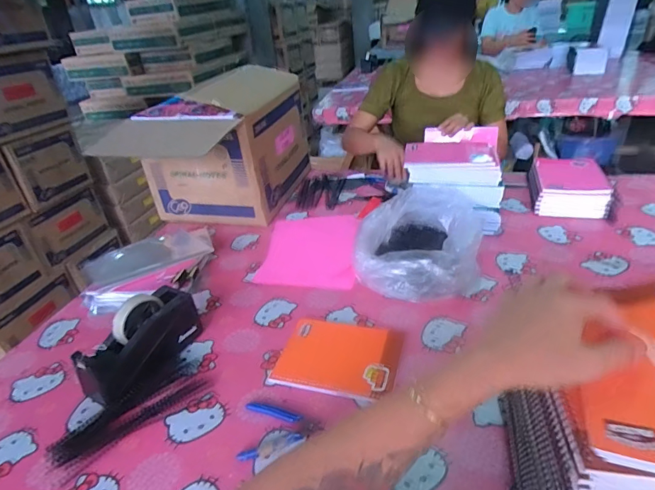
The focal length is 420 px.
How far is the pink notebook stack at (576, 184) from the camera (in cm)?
104.9
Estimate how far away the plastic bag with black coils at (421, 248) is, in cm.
88.2
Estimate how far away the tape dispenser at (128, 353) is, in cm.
69.5
